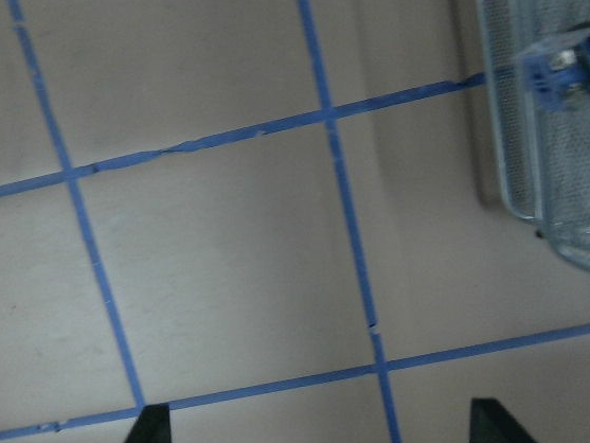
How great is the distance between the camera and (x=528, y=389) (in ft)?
1.533

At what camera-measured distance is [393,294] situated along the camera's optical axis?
453mm

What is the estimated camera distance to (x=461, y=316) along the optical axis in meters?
0.456

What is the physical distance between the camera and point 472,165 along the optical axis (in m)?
0.430

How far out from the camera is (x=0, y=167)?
0.440m

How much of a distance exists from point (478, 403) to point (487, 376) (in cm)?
36.3

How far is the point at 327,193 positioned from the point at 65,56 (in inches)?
10.07

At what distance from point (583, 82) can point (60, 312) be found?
45.2 centimetres

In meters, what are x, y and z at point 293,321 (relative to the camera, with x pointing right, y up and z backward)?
(-0.001, -0.094, -0.461)

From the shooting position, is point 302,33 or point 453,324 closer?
point 302,33

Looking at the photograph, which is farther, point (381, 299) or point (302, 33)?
point (381, 299)

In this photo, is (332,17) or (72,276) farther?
(72,276)

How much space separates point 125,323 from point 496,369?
353 mm

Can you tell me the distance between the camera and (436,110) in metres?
0.423

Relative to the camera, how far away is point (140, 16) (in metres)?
0.415

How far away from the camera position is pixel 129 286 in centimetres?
45.8

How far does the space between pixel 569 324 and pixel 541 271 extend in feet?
0.192

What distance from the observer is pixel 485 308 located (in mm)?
454

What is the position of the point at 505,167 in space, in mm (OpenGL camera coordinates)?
(179, 45, -424)

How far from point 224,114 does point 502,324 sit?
0.316m

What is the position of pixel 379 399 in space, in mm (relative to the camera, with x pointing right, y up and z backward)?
(82, -171, -473)
